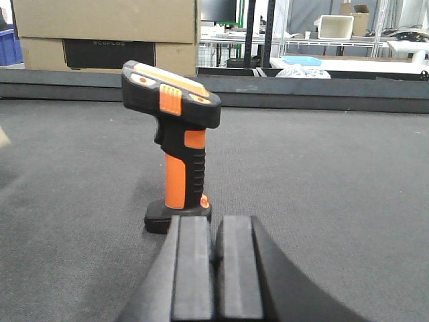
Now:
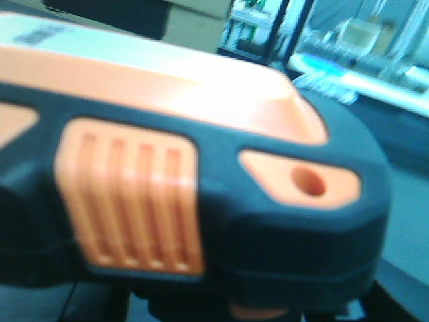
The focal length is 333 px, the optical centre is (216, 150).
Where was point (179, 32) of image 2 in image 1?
[165, 60]
